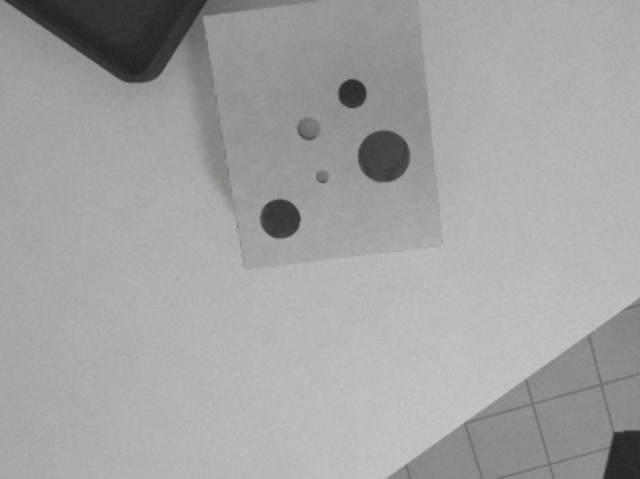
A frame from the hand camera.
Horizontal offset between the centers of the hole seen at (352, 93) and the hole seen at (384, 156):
0.03 m
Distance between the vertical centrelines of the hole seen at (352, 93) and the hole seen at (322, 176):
0.04 m
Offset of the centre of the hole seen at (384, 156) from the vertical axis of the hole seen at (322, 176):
0.03 m
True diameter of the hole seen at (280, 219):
0.02 m
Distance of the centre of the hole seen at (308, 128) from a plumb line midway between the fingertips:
0.04 m
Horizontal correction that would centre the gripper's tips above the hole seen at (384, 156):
0.03 m
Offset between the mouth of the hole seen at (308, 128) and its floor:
0.01 m
